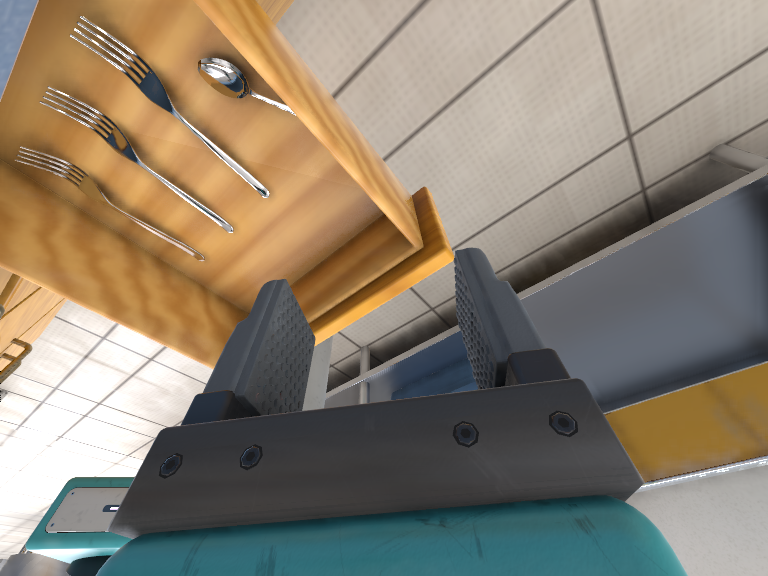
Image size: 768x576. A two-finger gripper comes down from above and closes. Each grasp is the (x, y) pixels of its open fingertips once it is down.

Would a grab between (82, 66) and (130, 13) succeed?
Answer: Yes

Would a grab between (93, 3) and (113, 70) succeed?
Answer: No

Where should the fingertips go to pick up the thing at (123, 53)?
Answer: [[94, 61], [122, 24]]

